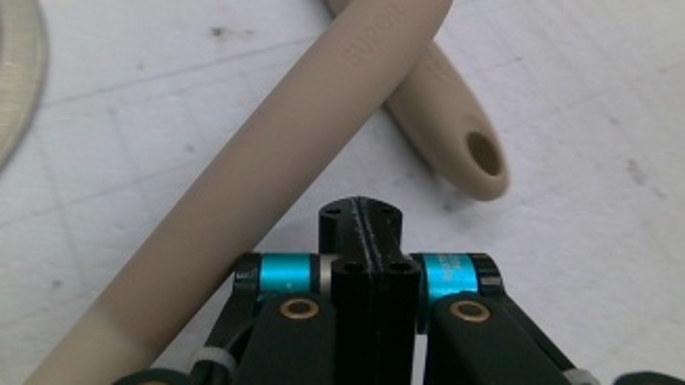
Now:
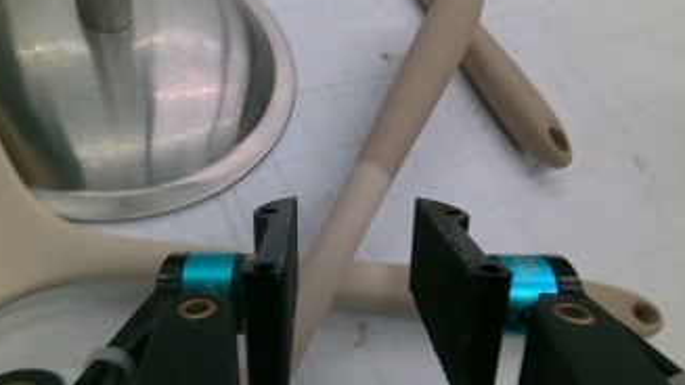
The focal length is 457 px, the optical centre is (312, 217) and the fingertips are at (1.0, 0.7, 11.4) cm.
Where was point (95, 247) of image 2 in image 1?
out of view
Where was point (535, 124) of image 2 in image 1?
[444, 128]
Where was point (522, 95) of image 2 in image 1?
[427, 79]
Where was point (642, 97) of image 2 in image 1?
[646, 64]
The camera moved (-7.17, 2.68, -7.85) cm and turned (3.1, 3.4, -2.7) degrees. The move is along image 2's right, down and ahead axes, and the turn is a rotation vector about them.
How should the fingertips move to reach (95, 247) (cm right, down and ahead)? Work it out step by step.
In image 1: out of view, so can't triangulate
Estimated depth ~ 13.4 cm
Right of the camera = (x - centre x) * depth / focal length = (95 - 312) * 13.4 / 457 = -6.4 cm
Down from the camera = (y - centre y) * depth / focal length = (247 - 217) * 13.4 / 457 = 0.9 cm
From the fingertips = (right, down, depth) - fingertips = (-6.4, 0.9, 13.4) - (1.0, 0.7, 11.4) = (-7.4, 0.2, 2.0) cm
Between the fingers? no
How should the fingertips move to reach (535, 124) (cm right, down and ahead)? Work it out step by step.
In image 1: (444, 128)
Lens distortion: small
Without the rotation = (444, 128) rotated by (-3.1, -3.4, 2.7) degrees = (417, 160)
Shift in x = 417 - 535 = -118 px
Pixels from centre = 417 - 312 = 105 px
Depth = (focal length * move right - pixels from centre * move ahead) / shift = (457 * (-7.17) - 105 * (-7.85)) / (-118) = (-3276.69 - (-824.25)) / (-118) = -2452.44 / (-118) = 20.8 cm
Right of the camera = (x - centre x) * depth / focal length = (535 - 312) * 20.8 / 457 = 10.1 cm
Down from the camera = (y - centre y) * depth / focal length = (124 - 217) * 20.8 / 457 = -4.2 cm
From the fingertips = (right, down, depth) - fingertips = (10.1, -4.2, 20.8) - (1.0, 0.7, 11.4) = (9.1, -4.9, 9.4) cm
Between the fingers? no
